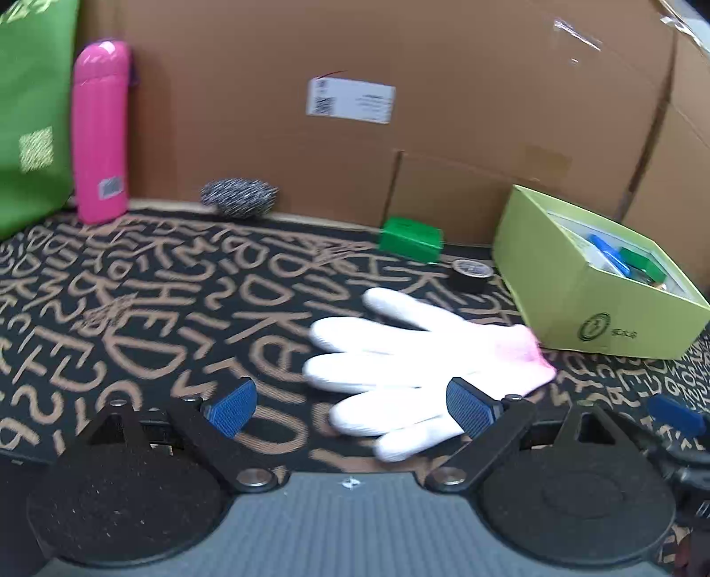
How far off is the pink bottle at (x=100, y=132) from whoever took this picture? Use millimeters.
About 226 mm
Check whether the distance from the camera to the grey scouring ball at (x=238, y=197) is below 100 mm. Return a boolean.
False
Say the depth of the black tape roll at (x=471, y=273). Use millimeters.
About 286 mm
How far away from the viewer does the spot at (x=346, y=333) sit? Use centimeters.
About 20.1 cm
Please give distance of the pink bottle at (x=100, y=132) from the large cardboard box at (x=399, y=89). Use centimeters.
About 30.1 cm
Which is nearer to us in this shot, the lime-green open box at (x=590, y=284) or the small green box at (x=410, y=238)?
The lime-green open box
